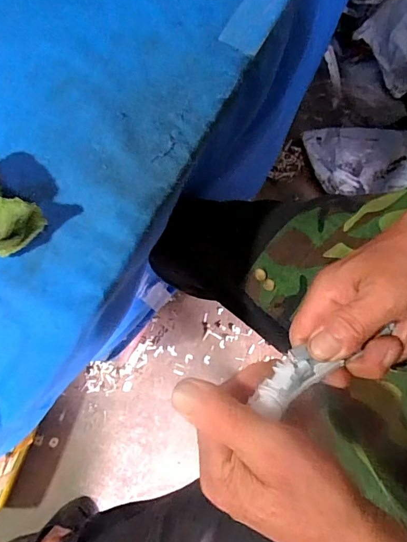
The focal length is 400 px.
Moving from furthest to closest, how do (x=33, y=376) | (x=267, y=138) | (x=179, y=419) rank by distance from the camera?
(x=179, y=419) → (x=267, y=138) → (x=33, y=376)

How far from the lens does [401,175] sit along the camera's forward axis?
0.974 m

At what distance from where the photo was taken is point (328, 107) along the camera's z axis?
0.975 m

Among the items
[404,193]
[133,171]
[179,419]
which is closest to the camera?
[133,171]

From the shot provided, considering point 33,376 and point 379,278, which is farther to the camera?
point 33,376

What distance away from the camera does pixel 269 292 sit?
0.485m

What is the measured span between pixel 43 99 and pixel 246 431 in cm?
33.4

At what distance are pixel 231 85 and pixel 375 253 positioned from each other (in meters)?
0.205

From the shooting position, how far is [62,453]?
884mm

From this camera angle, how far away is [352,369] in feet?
0.930

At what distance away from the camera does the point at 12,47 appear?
1.257ft

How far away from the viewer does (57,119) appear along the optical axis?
1.177 ft

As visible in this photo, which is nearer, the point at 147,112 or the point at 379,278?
the point at 379,278

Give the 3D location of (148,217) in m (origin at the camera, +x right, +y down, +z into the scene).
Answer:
(-0.046, -0.046, 0.331)

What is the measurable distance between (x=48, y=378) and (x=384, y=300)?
245 millimetres

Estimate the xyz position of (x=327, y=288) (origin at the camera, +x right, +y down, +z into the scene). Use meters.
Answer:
(0.087, 0.012, 0.283)

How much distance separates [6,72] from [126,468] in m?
0.782

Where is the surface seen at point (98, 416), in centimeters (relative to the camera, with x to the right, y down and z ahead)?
(-22.9, 31.1, 90.2)

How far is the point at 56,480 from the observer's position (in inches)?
34.31

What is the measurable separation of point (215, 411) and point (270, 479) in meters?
0.044

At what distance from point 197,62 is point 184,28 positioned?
0.151 ft

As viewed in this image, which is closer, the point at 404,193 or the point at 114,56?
the point at 114,56

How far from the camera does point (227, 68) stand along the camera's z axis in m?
0.363
